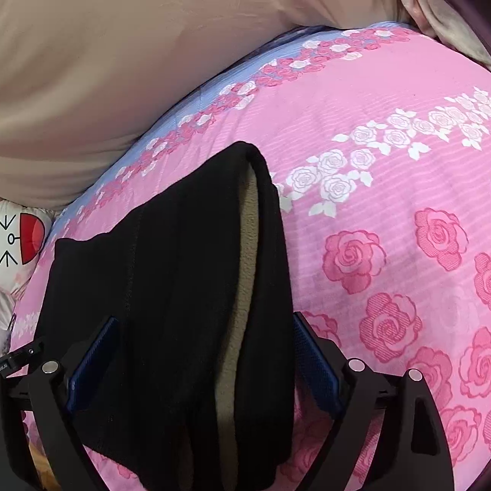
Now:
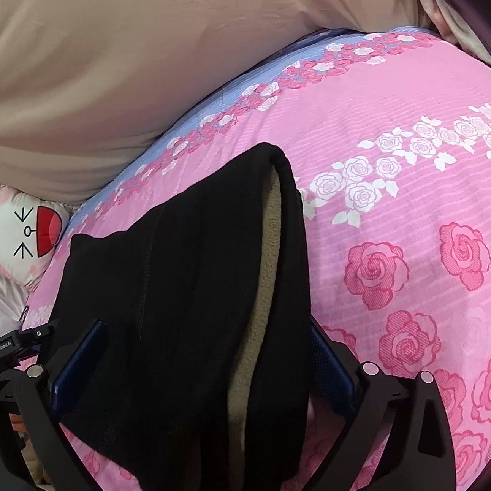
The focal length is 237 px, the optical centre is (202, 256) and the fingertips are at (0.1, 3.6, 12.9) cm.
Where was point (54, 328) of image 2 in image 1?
[44, 344]
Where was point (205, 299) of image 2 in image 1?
[187, 293]
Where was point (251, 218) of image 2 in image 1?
[230, 214]
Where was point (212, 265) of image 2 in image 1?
[192, 260]
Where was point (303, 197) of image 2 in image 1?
[280, 191]
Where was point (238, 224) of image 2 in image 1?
[215, 220]
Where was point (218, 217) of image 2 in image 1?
[196, 214]
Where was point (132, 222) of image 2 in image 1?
[114, 223]
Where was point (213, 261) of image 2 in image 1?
[193, 256]
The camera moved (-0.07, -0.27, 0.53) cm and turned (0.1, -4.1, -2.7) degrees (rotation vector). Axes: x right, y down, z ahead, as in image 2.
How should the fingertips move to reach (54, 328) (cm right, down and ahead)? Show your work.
In image 1: (44, 344)
Lens distortion: too large to triangulate
Depth ≈ 21.9 cm
Right of the camera ≈ -16.7 cm
Down from the camera ≈ 8.2 cm
Offset = (right, down, depth) − fingertips = (-16.7, 8.2, 21.9) − (0.1, 3.6, 12.9) = (-16.8, 4.6, 9.0) cm
Between the fingers? no
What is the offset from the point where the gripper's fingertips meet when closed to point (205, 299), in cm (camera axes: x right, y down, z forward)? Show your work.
In image 1: (187, 293)
Lens distortion: small
Corrected for the turn = (187, 293) rotated by (-0.1, 4.1, 2.7) degrees = (202, 293)
Shift in y = 293 − 299 = -6 px, too small to triangulate
Depth ≈ 11.4 cm
Right of the camera = (x − centre x) × depth / focal length = (205 − 202) × 11.4 / 237 = 0.1 cm
Down from the camera = (y − centre y) × depth / focal length = (299 − 256) × 11.4 / 237 = 2.1 cm
Offset = (right, down, depth) − fingertips = (0.1, 2.1, 11.4) − (0.1, 3.6, 12.9) = (0.0, -1.5, -1.5) cm
Between the fingers? no
